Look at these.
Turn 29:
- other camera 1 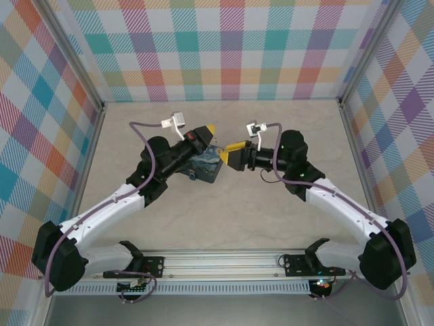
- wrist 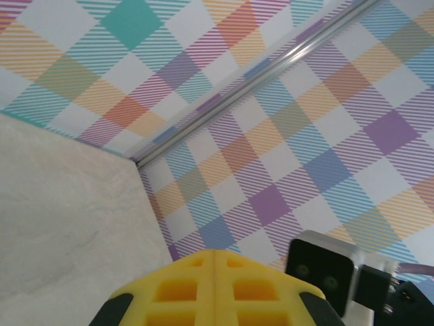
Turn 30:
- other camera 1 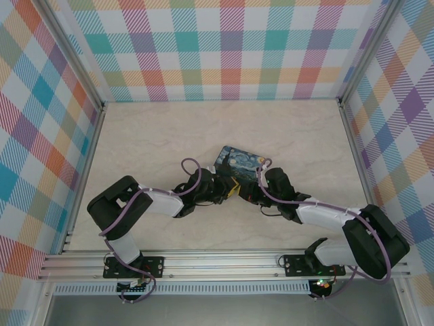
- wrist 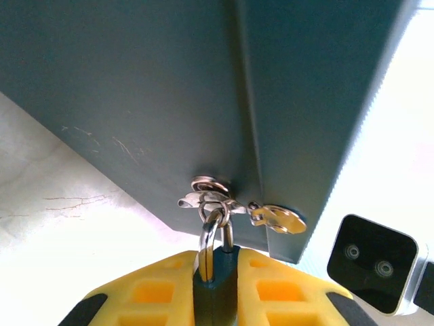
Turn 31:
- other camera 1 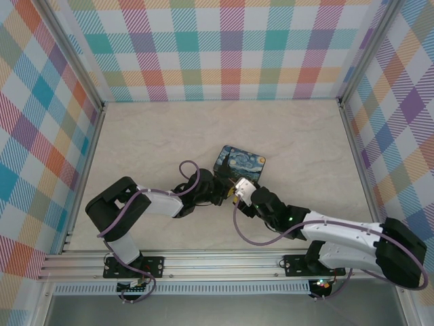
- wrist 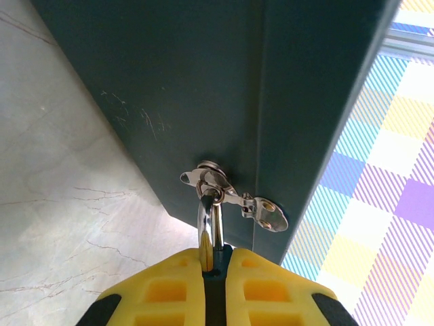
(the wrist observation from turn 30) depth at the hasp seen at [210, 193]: 3 inches
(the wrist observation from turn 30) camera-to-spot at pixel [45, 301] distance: 4 inches
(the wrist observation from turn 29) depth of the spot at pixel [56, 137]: 24 inches
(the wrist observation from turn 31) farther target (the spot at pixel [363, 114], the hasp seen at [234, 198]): The spot at pixel [363, 114]
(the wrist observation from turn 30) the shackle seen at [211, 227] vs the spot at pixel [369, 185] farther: The spot at pixel [369, 185]
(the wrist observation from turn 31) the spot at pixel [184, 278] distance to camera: 3 inches
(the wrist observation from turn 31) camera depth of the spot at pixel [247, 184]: 3 inches
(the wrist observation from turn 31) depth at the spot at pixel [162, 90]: 3 inches
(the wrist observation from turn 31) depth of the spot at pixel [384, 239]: 22 inches
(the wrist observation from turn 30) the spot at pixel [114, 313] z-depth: 2 inches
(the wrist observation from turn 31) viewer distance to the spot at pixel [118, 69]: 3 inches
